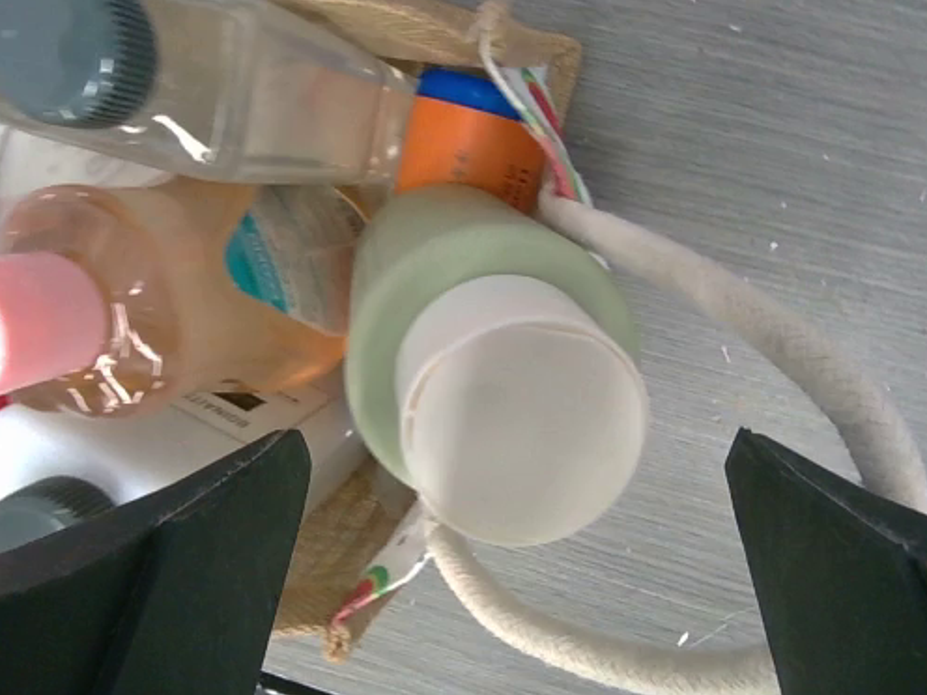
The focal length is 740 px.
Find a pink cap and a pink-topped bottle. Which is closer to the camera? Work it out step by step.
Pink cap: pixel (23, 318), depth ~ 15.2 cm
Pink-topped bottle: pixel (118, 303), depth ~ 18.0 cm
Compare the depths: 15.2 < 18.0
Closer: pink cap
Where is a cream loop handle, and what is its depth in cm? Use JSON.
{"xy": [688, 677], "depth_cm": 15.4}
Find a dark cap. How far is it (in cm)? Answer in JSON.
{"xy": [70, 53], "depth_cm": 15.5}
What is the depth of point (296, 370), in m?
0.262
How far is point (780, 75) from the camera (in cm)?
30.0
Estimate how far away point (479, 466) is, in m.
0.135
